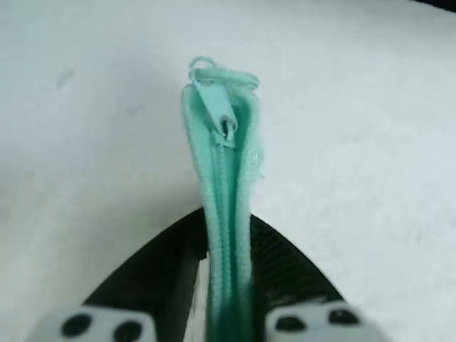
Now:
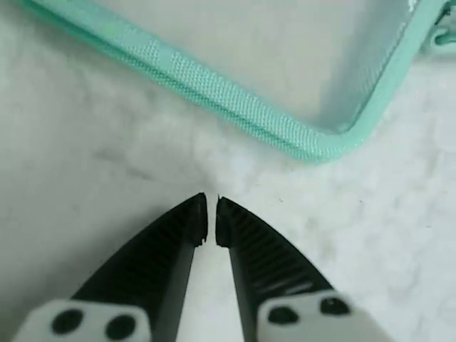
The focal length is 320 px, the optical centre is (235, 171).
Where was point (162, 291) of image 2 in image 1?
on the gripper
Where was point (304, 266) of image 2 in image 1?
on the gripper
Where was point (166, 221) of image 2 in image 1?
on the gripper
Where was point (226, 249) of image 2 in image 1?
out of view
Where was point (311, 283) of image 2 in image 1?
on the gripper
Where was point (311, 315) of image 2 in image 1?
on the gripper
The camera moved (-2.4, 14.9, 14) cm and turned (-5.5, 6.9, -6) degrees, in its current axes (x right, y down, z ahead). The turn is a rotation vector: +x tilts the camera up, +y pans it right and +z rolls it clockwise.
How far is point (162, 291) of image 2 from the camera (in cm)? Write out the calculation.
Match in image 1: it moves with the camera, so can't triangulate
Depth by eye: about 8.7 cm
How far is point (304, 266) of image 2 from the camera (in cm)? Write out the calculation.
Match in image 1: it moves with the camera, so can't triangulate
Depth by eye: about 9.8 cm
